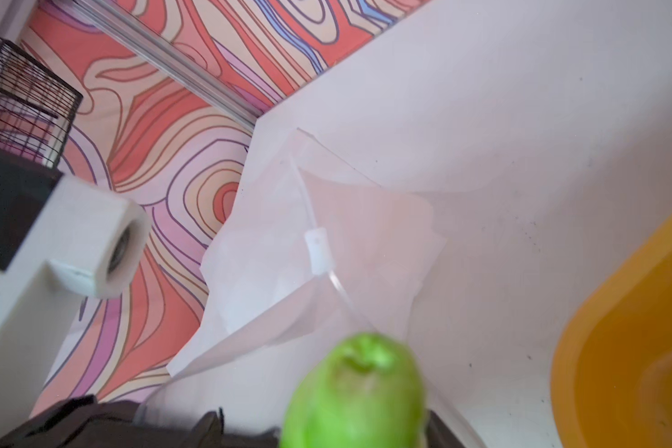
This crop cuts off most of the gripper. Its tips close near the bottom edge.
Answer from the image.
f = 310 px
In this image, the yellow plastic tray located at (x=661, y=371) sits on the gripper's right.
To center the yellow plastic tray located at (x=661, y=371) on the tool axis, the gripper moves 6.4in to the right and 0.9in down.
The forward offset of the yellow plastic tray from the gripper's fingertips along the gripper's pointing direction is 1.8in.
